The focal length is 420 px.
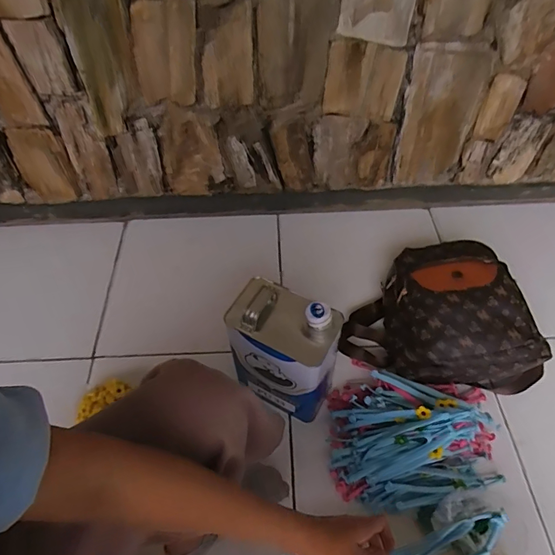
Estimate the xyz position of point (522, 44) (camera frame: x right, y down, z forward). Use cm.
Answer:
(46.7, -44.6, 80.9)

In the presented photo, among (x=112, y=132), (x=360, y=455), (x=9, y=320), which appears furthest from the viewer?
(x=9, y=320)

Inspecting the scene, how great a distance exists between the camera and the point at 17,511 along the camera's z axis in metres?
0.241

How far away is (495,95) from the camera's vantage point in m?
0.889

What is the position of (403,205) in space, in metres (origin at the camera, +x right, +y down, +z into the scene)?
(0.319, -0.182, 1.073)

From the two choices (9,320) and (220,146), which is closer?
(220,146)

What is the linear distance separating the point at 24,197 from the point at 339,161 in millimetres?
752

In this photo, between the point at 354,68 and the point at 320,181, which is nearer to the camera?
the point at 354,68

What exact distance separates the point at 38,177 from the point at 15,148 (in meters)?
0.078

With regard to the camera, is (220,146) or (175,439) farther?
(220,146)

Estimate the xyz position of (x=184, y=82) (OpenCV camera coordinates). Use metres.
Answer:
(-0.182, -0.385, 0.836)

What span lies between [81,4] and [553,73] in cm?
90.0

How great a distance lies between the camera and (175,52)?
789 mm

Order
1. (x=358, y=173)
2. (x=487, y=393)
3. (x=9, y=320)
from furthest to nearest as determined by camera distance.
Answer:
(x=9, y=320) → (x=358, y=173) → (x=487, y=393)

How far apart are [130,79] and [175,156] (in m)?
0.181

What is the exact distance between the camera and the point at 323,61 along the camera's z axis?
32.27 inches

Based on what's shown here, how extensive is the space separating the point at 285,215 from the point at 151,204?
33.4 centimetres

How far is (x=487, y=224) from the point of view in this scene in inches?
41.61

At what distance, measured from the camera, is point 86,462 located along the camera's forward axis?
0.276m

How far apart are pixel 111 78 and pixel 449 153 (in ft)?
2.470

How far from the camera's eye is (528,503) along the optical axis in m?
0.710

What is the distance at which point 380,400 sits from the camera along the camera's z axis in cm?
73.9

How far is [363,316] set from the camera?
897mm
